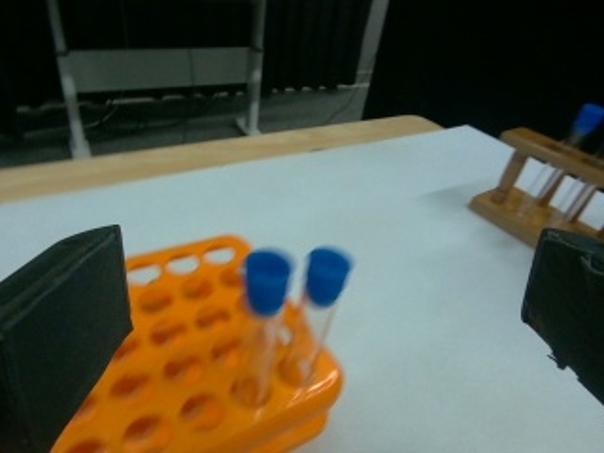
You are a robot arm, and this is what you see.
Operator: Give the pixel coordinates of an orange rack.
Robot: [170, 378]
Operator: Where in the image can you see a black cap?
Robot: No black cap in this image.
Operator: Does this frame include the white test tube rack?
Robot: No.
Operator: Estimate the distance from the camera to point [280, 80]. Give it in cm. No need to be exact. Leave out the unit.
Robot: 231
